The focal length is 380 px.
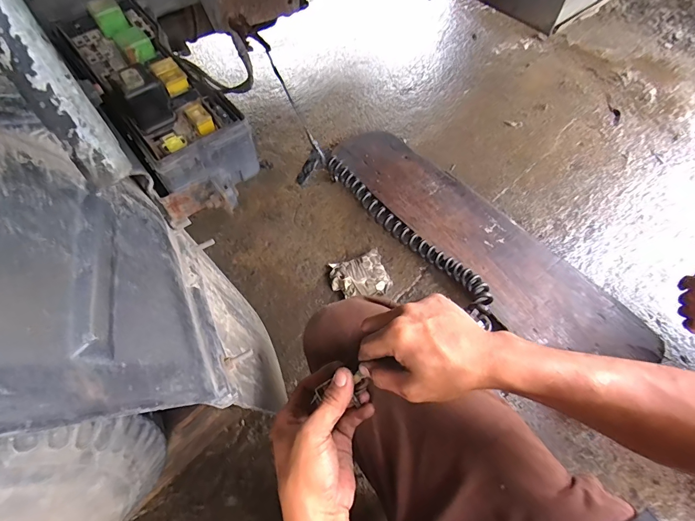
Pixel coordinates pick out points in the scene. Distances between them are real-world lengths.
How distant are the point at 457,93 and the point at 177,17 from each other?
1.022m

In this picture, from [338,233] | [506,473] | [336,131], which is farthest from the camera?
[336,131]

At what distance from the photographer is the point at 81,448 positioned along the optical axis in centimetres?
31.0

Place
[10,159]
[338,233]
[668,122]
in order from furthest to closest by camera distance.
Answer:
[668,122] → [338,233] → [10,159]

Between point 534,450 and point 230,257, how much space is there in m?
0.749

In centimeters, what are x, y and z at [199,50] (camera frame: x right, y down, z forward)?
(-57.6, -81.5, 146.5)

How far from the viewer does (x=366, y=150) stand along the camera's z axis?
111.3cm

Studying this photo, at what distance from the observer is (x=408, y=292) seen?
912 mm

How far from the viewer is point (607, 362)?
1.022 feet

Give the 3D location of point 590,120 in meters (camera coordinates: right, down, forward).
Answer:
(0.928, -0.535, 1.442)

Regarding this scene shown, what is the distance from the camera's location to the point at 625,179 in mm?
1236

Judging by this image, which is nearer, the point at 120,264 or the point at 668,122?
the point at 120,264

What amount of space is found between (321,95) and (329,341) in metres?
1.176

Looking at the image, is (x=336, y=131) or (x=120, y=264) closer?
(x=120, y=264)

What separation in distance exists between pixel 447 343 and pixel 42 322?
0.272 metres

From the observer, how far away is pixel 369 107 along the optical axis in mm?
1348

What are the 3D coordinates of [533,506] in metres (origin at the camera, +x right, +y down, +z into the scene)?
(0.171, 0.227, 0.348)

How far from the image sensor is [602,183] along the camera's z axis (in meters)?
1.219

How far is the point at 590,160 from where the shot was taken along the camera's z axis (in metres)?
1.288

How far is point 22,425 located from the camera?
6.56 inches

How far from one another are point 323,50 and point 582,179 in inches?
44.36

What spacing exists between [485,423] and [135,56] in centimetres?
49.5

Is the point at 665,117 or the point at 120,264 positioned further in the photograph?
the point at 665,117
